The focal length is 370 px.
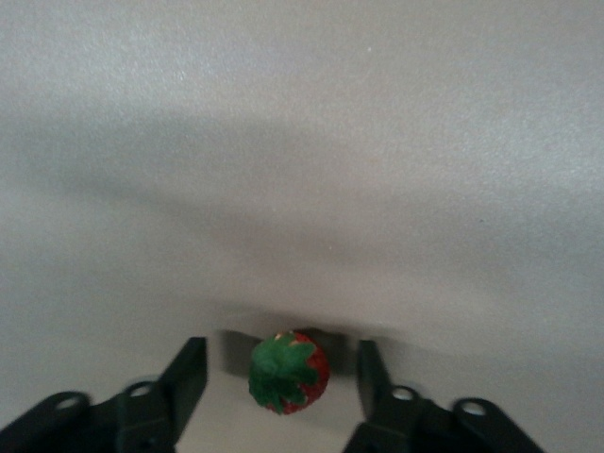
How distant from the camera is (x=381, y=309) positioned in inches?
5.94

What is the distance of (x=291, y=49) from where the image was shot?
0.436 feet

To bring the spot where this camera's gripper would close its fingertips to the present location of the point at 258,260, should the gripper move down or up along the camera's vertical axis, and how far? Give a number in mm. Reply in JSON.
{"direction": "up", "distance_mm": 50}

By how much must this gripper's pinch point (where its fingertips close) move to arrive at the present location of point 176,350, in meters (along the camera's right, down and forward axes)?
(-0.048, -0.008, 0.001)

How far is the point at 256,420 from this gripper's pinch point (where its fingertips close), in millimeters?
29

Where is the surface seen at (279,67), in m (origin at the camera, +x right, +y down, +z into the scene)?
(-0.009, -0.060, 0.135)

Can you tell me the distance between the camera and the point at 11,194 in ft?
0.515

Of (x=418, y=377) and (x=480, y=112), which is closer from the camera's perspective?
(x=480, y=112)

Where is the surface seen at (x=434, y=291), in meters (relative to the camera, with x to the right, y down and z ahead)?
(0.052, 0.024, 0.147)

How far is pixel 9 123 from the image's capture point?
0.492 feet

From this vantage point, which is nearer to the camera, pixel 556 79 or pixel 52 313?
pixel 556 79

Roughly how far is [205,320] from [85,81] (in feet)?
0.357

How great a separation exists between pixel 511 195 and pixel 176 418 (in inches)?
5.62

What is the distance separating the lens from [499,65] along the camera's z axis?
0.417ft

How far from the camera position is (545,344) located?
0.147 metres

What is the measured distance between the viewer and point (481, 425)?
0.097 metres

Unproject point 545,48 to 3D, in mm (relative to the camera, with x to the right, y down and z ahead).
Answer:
(83, -63, 125)

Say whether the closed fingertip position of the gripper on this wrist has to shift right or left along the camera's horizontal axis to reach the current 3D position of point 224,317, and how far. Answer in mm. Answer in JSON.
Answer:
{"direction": "left", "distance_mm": 25}

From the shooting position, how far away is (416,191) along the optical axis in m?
0.139

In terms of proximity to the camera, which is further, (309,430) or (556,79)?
(309,430)

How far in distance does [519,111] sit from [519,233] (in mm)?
45

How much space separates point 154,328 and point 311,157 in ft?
0.340

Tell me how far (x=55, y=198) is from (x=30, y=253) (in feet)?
0.097

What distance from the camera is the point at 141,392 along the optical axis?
0.111m

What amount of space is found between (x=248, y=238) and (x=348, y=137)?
0.056m
